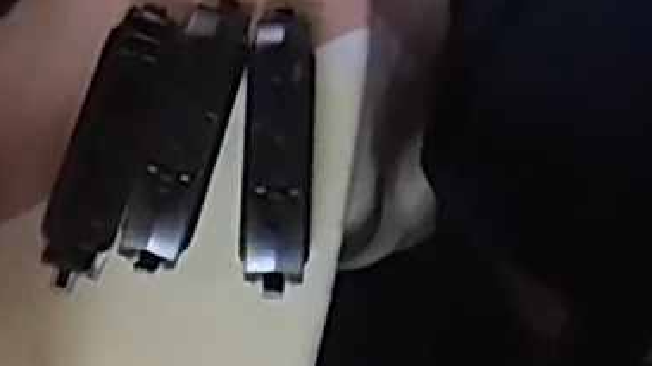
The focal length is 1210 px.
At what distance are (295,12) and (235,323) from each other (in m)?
0.092

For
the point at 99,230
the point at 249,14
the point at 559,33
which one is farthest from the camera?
the point at 559,33

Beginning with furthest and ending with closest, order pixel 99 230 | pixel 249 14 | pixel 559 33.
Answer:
pixel 559 33 → pixel 249 14 → pixel 99 230

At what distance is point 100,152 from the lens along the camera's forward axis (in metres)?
0.318

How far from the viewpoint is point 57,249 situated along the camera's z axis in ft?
1.018

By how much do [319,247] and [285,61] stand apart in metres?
0.052

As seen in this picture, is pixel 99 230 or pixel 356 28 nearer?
pixel 99 230

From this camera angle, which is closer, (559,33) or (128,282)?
(128,282)

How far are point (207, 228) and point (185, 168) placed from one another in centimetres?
1.8

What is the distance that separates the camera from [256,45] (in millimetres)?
342

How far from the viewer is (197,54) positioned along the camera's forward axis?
33.3cm

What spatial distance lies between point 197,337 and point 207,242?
0.99 inches

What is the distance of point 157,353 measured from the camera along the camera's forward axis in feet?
1.045

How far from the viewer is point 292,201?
0.320 meters

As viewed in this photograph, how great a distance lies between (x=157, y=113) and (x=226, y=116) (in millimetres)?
19

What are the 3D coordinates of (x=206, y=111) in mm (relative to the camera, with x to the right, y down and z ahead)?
(-32, -19, 324)

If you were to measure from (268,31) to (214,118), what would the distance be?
0.035 m

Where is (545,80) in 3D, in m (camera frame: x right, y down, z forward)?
(0.101, -0.047, 0.561)

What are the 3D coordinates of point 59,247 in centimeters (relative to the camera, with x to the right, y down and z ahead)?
(-6.9, 1.7, 31.1)

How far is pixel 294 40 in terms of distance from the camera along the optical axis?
0.340 m

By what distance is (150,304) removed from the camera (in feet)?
1.048

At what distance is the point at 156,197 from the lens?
318mm

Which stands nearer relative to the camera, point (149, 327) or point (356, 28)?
point (149, 327)
